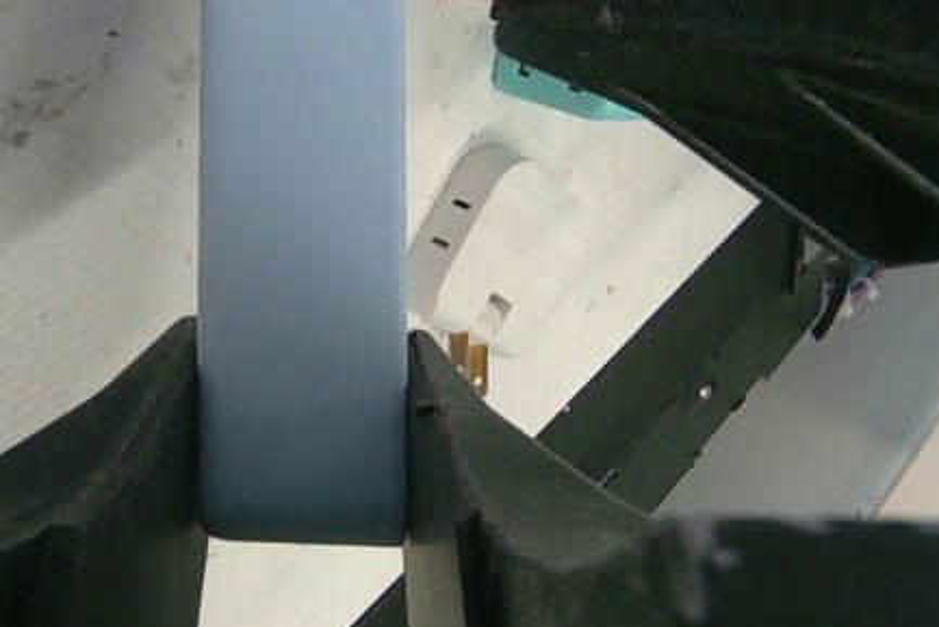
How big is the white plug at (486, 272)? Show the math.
Physical size ≈ 5.6 cm
Endpoints: (456, 333), (539, 166)
Apparent size = √((539 − 456)² + (333 − 166)²) = 186 px
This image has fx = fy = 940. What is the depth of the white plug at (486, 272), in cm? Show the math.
Distance = focal length × physical size / apparent size = 940 × 5.6 / 186 = 28.3 cm
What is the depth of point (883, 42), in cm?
11.4
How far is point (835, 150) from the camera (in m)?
0.14
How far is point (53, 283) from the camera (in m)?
0.20
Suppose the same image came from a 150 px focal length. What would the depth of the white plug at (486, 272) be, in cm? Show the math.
Distance = focal length × physical size / apparent size = 150 × 5.6 / 186 = 4.5 cm
